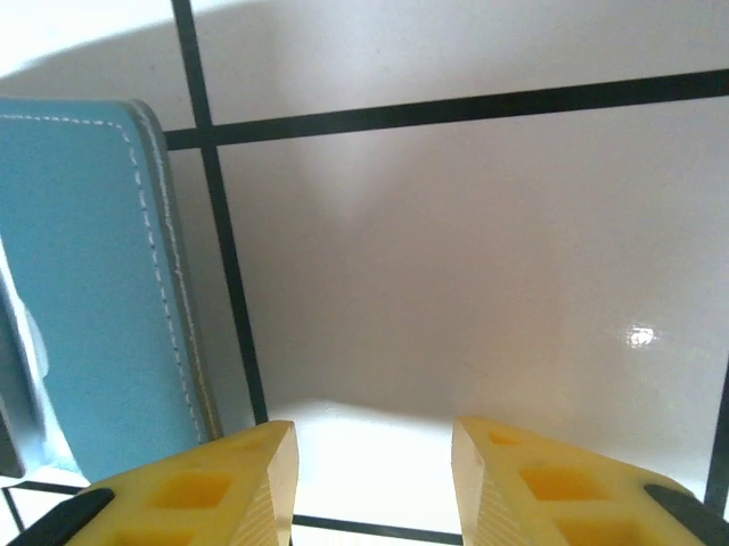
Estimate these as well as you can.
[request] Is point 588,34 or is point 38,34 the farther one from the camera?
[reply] Point 38,34
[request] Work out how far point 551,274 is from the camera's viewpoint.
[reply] 3.3 inches
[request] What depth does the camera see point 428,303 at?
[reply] 3.6 inches
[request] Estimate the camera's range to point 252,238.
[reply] 3.8 inches
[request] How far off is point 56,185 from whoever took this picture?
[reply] 3.3 inches
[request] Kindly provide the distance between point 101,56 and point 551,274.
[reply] 3.9 inches
